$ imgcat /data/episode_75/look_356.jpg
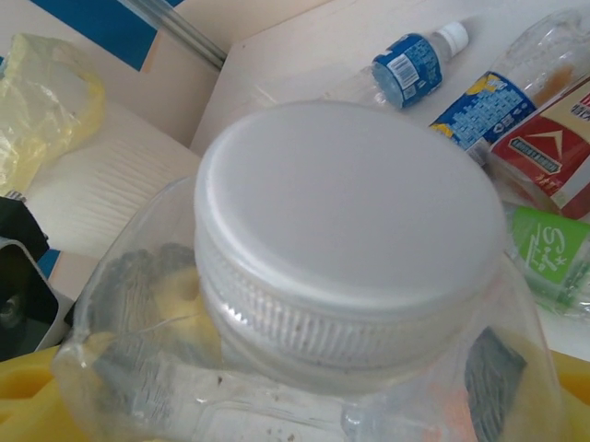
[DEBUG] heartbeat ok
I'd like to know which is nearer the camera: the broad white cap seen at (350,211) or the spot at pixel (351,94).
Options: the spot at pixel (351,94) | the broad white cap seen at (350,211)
the broad white cap seen at (350,211)
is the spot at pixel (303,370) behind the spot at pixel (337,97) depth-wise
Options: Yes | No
No
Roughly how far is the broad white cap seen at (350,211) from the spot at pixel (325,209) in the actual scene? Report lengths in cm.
0.5 centimeters
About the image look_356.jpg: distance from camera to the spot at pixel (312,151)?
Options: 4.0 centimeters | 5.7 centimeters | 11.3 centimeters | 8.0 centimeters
8.0 centimeters
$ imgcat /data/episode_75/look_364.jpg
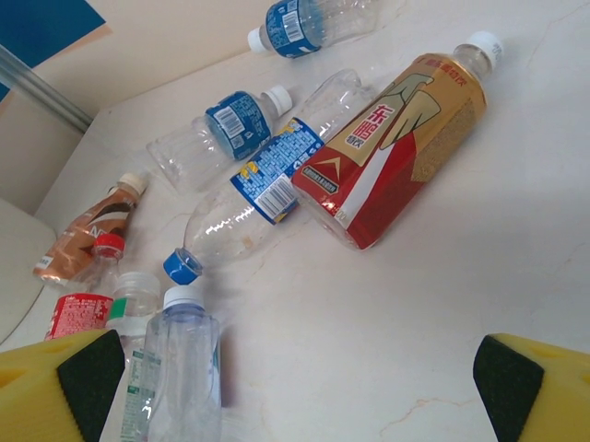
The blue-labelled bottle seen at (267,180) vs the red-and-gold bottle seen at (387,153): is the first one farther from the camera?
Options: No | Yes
Yes
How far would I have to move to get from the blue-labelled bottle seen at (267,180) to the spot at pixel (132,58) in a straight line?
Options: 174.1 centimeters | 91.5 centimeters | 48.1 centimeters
48.1 centimeters
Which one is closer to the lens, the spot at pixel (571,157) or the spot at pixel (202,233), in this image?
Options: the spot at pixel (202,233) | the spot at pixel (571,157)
the spot at pixel (571,157)
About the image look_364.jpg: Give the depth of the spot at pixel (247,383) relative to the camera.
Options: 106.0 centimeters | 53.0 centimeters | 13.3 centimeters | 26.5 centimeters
26.5 centimeters
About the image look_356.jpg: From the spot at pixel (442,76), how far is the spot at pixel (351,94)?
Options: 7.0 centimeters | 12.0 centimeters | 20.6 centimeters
12.0 centimeters
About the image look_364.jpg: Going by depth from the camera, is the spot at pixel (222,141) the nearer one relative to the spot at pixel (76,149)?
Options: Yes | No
Yes
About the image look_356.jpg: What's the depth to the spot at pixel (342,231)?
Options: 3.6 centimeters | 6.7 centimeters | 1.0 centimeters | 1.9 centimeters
6.7 centimeters
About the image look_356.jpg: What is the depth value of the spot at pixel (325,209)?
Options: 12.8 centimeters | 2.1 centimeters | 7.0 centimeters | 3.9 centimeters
7.0 centimeters
